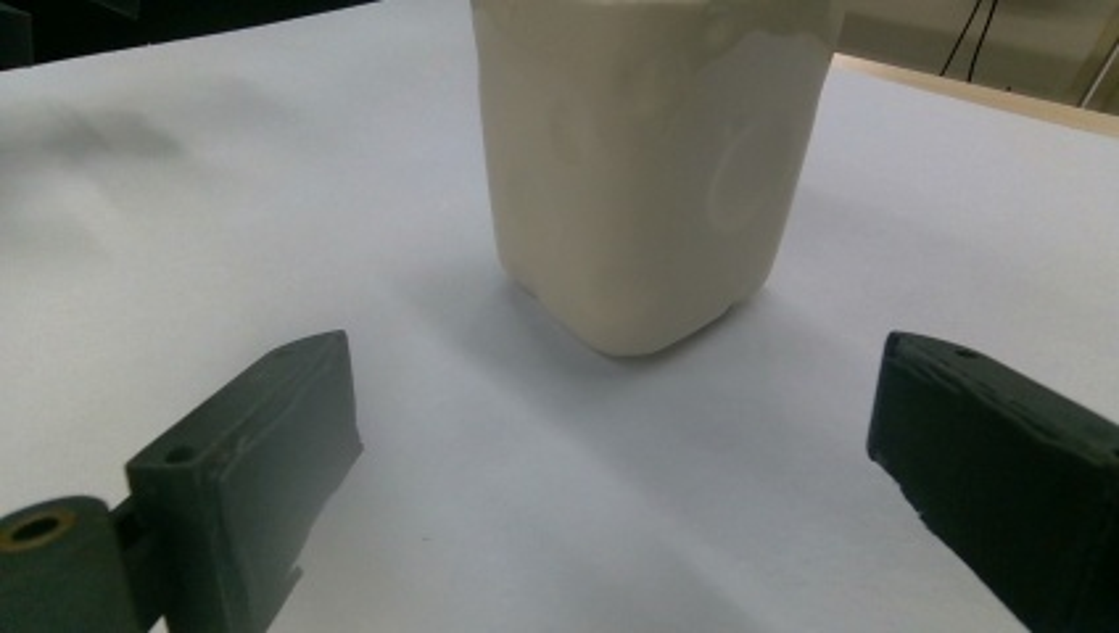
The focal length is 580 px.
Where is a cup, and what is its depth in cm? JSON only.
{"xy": [653, 159], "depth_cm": 13.3}
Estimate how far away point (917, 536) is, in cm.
13.9
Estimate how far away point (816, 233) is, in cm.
24.0
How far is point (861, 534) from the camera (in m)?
0.140
